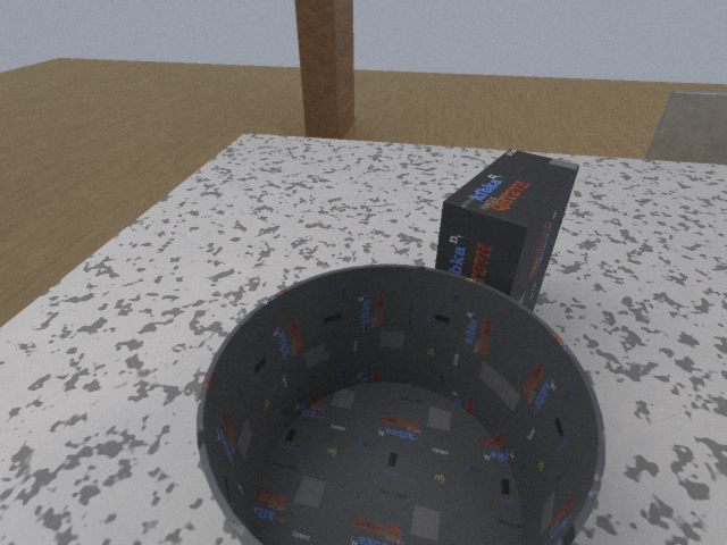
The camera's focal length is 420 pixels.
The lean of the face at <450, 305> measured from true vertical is 4°.
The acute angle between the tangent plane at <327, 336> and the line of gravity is 5°.
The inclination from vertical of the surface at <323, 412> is 90°.
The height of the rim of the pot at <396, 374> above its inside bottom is 7.6 cm.
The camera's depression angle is 37°.
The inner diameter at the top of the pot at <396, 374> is 12.9 cm.
